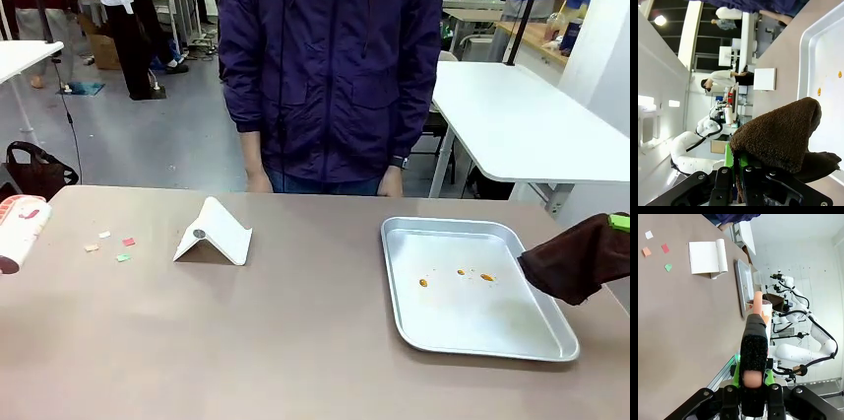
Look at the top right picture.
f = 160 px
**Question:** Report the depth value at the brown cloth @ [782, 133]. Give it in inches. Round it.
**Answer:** Maybe 5 in.

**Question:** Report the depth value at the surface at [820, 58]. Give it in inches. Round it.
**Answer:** Maybe 15 in.

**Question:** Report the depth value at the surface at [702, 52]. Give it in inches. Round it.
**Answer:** Maybe 204 in.

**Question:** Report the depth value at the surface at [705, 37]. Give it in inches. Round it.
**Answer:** Maybe 201 in.

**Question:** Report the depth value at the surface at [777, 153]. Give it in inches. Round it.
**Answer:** Maybe 4 in.

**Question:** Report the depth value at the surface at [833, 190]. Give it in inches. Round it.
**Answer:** Maybe 10 in.

